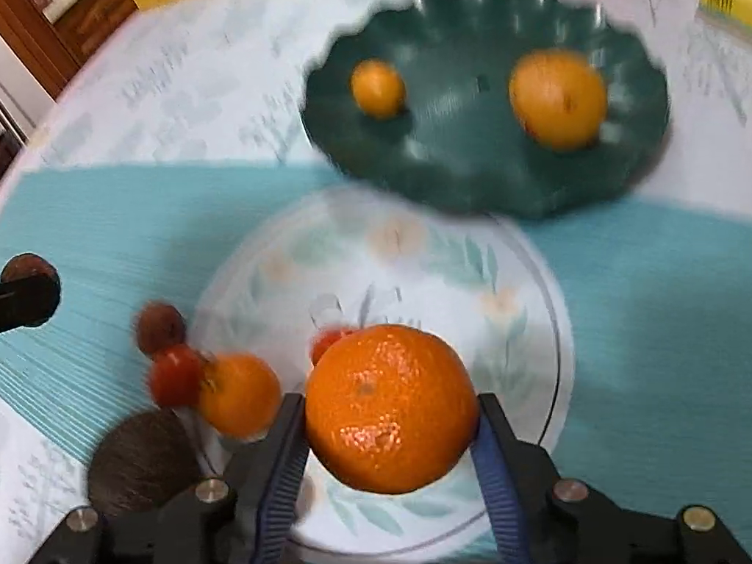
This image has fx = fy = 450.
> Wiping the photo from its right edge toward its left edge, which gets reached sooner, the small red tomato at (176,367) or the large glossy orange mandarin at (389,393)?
The large glossy orange mandarin.
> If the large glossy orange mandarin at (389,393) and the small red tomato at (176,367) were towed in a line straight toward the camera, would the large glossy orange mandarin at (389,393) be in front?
Yes.
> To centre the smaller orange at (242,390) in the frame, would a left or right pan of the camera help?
Left.
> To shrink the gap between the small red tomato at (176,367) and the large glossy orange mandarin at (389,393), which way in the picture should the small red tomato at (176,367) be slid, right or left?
Right.
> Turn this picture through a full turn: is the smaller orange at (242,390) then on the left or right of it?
Left.
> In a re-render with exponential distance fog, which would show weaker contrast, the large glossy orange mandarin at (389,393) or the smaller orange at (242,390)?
The smaller orange.
